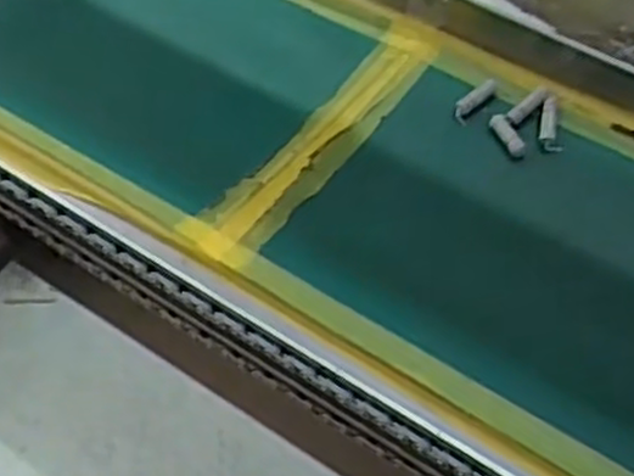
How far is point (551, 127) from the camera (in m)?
0.435
